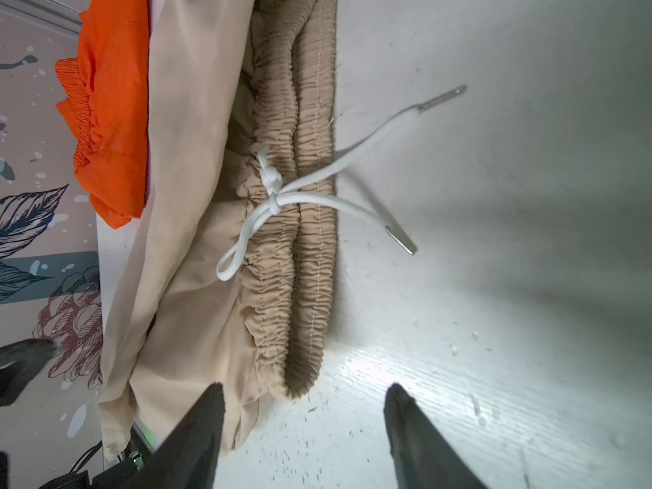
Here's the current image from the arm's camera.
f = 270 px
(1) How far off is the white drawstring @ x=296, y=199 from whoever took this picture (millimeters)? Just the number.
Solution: 157
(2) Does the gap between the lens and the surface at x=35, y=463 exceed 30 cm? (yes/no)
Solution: yes
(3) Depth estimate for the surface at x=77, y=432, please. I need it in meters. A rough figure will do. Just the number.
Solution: 0.59
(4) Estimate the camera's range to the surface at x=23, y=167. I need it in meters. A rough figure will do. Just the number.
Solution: 0.50
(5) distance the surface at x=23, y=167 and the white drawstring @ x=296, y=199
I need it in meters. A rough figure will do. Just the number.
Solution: 0.69
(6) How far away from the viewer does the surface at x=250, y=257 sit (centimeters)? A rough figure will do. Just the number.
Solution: 18
